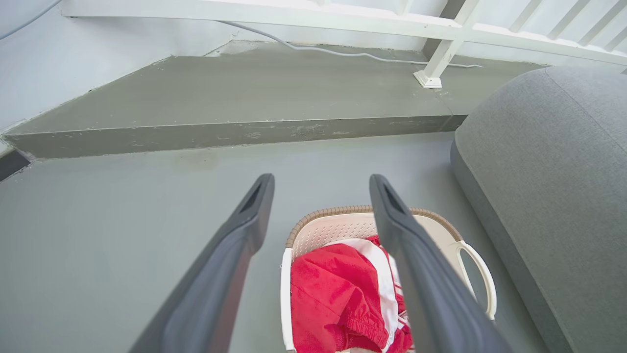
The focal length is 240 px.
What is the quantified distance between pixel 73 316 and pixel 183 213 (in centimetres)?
22.2

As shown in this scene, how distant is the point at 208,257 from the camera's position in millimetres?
69

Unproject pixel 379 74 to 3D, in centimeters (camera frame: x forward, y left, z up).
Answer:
(76.4, -20.8, 30.2)

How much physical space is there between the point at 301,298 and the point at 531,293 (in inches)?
16.84

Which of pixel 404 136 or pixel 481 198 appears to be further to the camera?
pixel 404 136

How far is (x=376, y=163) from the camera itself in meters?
0.64

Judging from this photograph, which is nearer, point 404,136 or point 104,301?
point 104,301

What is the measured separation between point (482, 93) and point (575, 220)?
0.62m

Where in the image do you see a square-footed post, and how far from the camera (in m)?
[438, 63], 0.736 m

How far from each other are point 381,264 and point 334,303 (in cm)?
10.4

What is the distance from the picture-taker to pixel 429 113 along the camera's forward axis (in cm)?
69.3

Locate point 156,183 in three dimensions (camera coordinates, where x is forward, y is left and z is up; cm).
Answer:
(50.1, 32.9, -3.0)

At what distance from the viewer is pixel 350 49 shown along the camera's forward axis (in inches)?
31.64

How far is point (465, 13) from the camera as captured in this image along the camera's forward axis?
0.61 metres

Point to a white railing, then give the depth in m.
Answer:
(343, 22), 0.544 m

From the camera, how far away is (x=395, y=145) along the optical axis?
0.70 metres

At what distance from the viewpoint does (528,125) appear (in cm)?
42.0

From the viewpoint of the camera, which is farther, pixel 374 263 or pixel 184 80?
pixel 184 80

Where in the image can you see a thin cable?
(358, 54)

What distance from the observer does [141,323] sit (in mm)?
367
